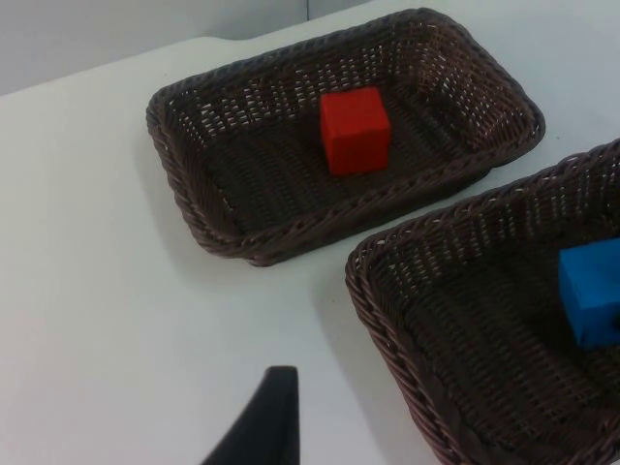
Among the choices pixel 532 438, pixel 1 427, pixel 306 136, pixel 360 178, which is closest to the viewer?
pixel 532 438

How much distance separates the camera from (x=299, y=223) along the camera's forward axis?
425 mm

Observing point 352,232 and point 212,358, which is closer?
point 212,358

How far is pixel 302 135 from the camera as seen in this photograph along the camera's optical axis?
546 millimetres

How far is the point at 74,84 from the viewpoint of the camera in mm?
621

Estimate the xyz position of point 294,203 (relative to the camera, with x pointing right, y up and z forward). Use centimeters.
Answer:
(-1.7, 3.3, 50.1)

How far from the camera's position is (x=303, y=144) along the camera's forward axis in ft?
1.77

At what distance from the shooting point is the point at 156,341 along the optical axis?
17.88 inches

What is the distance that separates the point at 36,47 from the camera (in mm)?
593

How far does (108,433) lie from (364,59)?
0.39m

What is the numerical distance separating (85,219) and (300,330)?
21.9 cm

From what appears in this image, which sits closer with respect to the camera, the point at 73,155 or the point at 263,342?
the point at 263,342

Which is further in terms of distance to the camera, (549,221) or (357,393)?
(549,221)

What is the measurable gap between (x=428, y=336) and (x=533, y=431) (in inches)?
13.65

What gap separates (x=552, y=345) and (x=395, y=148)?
21.3 centimetres

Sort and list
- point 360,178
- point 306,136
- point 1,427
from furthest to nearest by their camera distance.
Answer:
point 306,136
point 360,178
point 1,427

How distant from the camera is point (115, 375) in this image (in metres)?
0.44

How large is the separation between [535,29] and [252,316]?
443 millimetres

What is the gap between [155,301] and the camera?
474 mm

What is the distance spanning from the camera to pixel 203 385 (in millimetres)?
433

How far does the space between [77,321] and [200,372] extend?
0.11 meters

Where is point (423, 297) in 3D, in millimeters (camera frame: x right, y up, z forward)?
(84, -41, 452)

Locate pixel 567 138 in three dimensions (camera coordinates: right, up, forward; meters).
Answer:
(0.235, 0.098, 0.555)
